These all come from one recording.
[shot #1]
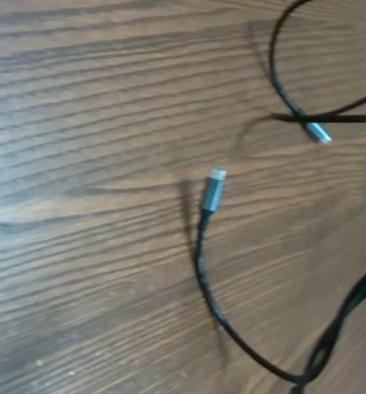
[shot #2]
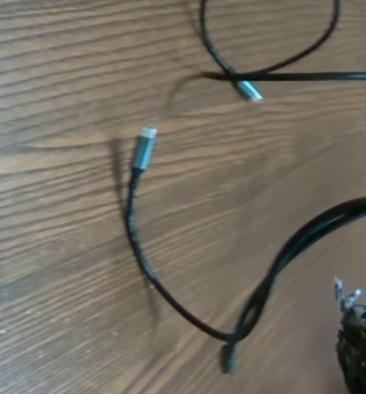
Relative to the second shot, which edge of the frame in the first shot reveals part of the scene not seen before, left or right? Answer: left
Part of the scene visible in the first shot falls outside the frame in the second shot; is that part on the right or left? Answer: left
